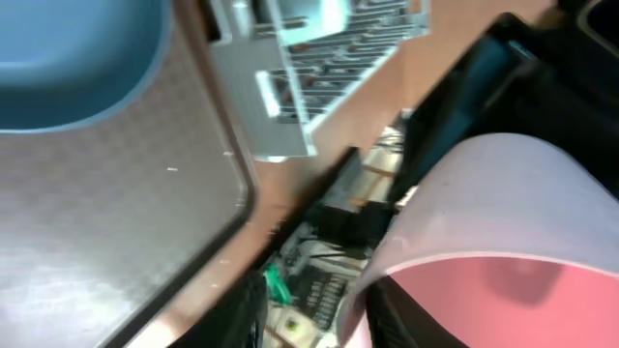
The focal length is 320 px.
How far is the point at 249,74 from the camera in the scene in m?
0.347

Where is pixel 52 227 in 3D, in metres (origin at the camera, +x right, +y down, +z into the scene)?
(-0.212, 0.044, 0.254)

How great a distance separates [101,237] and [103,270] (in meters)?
0.032

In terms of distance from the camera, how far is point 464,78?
0.412ft

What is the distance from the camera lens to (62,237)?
260mm

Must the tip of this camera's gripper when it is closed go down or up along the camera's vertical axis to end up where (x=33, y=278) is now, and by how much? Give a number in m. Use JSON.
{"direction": "down", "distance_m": 0.050}

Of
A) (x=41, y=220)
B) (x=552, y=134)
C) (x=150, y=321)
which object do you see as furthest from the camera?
(x=150, y=321)

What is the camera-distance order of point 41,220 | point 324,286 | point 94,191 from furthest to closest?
point 324,286 → point 94,191 → point 41,220

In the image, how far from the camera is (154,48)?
255 mm

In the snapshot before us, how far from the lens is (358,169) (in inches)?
26.69

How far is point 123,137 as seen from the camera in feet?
0.947

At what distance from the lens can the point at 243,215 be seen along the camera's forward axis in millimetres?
430

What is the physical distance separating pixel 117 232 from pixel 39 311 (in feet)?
0.265

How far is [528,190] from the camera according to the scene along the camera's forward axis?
8.3 centimetres

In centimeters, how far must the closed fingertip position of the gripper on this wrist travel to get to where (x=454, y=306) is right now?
6.2

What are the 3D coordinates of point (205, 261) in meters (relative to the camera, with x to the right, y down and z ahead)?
(-0.131, 0.107, 0.386)

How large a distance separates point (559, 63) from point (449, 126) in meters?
0.057

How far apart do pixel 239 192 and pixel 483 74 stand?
34.6 cm

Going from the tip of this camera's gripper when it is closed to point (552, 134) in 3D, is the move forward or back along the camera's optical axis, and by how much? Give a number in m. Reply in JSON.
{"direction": "forward", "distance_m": 0.041}

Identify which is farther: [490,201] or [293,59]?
[293,59]

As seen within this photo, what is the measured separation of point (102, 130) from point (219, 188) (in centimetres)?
14.9

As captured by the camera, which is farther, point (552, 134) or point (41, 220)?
point (41, 220)

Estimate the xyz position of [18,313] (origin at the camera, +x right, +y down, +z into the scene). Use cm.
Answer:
(-23.0, 10.9, 24.5)

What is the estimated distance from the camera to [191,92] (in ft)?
1.115

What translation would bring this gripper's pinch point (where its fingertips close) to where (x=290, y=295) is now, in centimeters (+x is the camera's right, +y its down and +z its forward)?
(-3.4, 16.2, 41.3)

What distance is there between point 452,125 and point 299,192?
0.427 m

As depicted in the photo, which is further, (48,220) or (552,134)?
(48,220)
